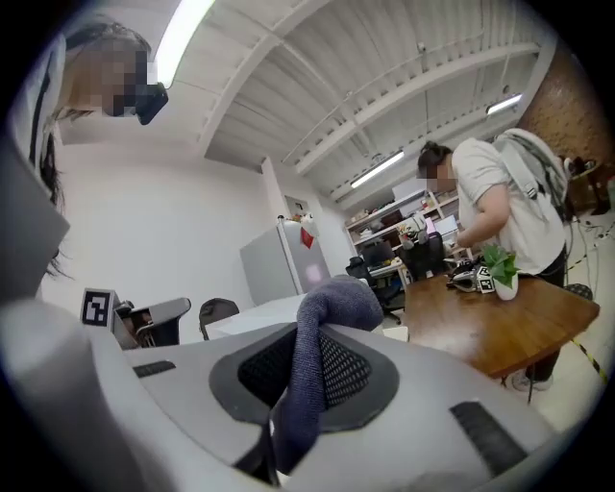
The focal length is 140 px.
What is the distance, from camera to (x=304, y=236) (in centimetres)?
115.5

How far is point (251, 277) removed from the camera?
3.827ft

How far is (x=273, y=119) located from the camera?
141.5 cm

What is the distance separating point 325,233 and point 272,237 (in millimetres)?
1368

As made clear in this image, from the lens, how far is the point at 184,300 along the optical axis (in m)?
0.21

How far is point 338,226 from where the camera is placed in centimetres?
338.8

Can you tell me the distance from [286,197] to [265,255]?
106.1 cm

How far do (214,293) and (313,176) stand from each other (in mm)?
2719

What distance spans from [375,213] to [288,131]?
227.1 cm

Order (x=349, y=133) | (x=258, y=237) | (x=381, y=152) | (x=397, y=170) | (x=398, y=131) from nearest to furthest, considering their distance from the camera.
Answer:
(x=258, y=237), (x=349, y=133), (x=398, y=131), (x=381, y=152), (x=397, y=170)

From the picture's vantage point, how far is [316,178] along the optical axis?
9.590 ft

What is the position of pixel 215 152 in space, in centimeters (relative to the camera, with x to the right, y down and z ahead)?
(-123.1, -123.9, 149.2)

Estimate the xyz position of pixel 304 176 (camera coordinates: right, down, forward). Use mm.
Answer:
(-111, -1313, 2521)

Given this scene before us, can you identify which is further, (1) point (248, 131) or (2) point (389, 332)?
(1) point (248, 131)

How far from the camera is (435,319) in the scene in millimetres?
432

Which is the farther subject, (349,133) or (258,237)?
(349,133)

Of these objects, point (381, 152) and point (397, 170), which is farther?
point (397, 170)

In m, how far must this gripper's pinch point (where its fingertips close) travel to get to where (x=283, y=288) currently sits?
0.93

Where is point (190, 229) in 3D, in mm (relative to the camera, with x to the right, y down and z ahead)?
(-1019, -153, 1027)

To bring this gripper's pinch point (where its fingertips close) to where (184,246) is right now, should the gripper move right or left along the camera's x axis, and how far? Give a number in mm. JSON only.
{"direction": "left", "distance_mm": 1001}

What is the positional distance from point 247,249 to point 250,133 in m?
1.52

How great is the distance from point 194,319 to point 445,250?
7.801ft

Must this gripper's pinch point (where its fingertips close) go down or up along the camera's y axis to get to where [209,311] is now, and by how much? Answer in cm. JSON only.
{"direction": "down", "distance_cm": 34.3}

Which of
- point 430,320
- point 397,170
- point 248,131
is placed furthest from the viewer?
point 397,170

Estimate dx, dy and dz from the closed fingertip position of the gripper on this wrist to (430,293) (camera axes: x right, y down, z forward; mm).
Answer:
(710, 218, 571)

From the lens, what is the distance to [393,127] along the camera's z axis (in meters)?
1.94

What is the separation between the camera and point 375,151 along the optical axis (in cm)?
227.7
